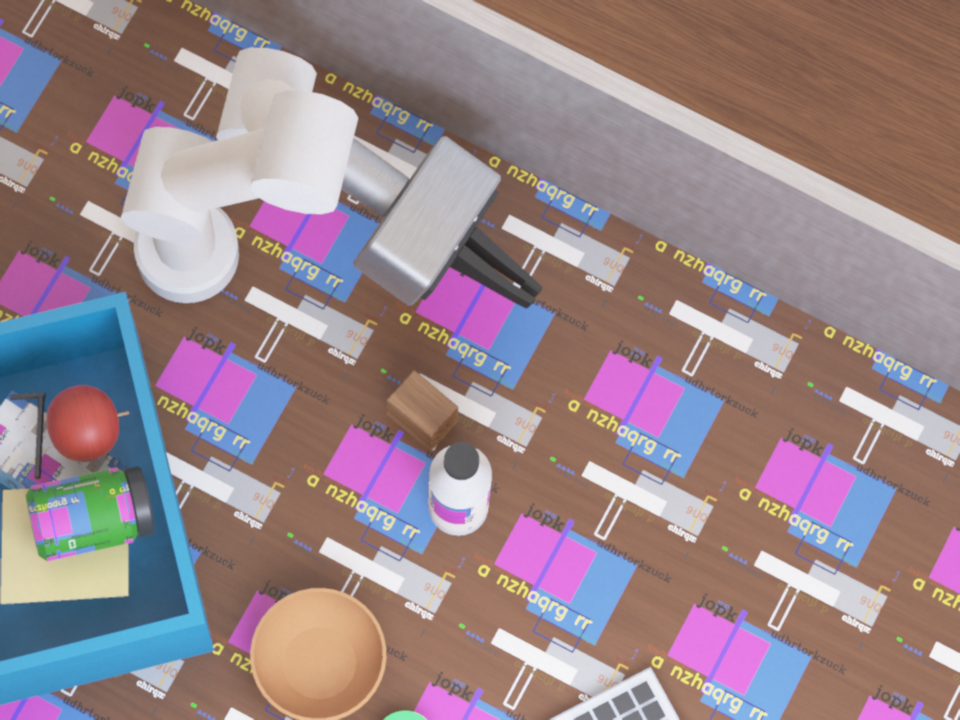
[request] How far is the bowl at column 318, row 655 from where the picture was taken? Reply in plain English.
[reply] Roughly 2.55 m from the viewpoint.
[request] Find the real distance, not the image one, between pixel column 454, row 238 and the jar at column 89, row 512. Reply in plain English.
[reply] It's about 0.39 m.
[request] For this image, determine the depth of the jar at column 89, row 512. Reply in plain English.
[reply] Looks like 2.43 m.
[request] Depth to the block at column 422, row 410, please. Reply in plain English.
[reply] 2.56 m from the camera.
